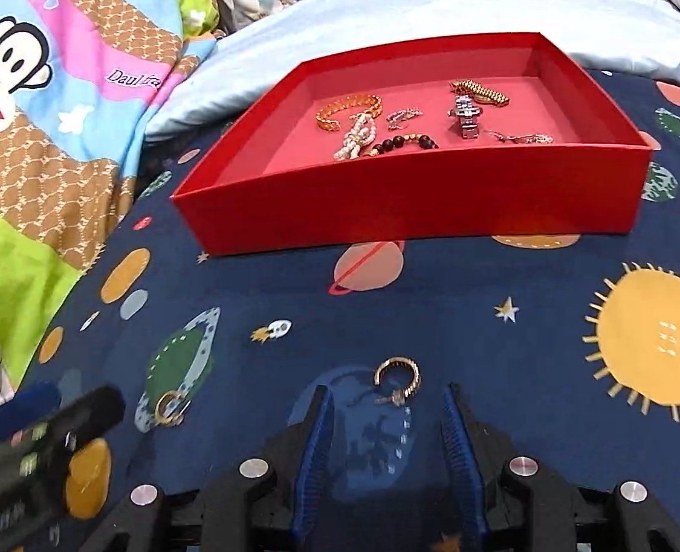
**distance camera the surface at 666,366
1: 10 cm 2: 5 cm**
1

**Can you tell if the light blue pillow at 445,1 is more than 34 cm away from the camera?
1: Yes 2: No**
1

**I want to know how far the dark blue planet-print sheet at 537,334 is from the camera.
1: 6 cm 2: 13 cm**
2

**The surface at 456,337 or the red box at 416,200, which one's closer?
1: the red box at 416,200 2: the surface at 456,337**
2

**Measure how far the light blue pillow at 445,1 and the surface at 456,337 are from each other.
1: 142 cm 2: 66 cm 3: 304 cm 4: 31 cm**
2

